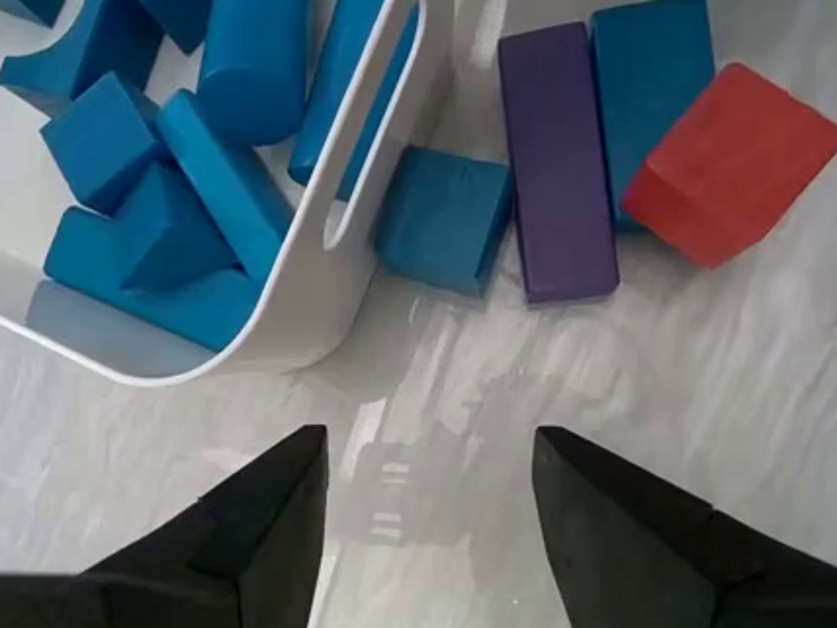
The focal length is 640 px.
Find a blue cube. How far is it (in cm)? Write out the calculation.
Location: (104, 141)
Edge pixels: (68, 181), (150, 100)
Size in the image = √((150 - 68)² + (181 - 100)²) = 115 px
Real size ≈ 3.5 cm
Distance from the camera = focal length · real size / size in the image = 640 · 3.5 / 115 = 19.5 cm
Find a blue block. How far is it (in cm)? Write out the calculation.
Location: (448, 200)
Edge pixels: (422, 280), (463, 159)
Size in the image = √((463 - 422)² + (280 - 159)²) = 128 px
Real size ≈ 3.3 cm
Distance from the camera = focal length · real size / size in the image = 640 · 3.3 / 128 = 16.5 cm
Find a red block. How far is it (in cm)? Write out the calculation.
Location: (751, 145)
Edge pixels: (677, 122), (784, 212)
Size in the image = √((784 - 677)² + (212 - 122)²) = 140 px
Real size ≈ 3.0 cm
Distance from the camera = focal length · real size / size in the image = 640 · 3.0 / 140 = 13.7 cm
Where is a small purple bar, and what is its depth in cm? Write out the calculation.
Location: (542, 57)
Edge pixels: (540, 31), (574, 299)
Size in the image = √((574 - 540)² + (299 - 31)²) = 270 px
Real size ≈ 7.7 cm
Distance from the camera = focal length · real size / size in the image = 640 · 7.7 / 270 = 18.3 cm
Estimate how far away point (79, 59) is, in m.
0.189
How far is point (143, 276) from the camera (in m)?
0.182
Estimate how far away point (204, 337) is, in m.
0.191
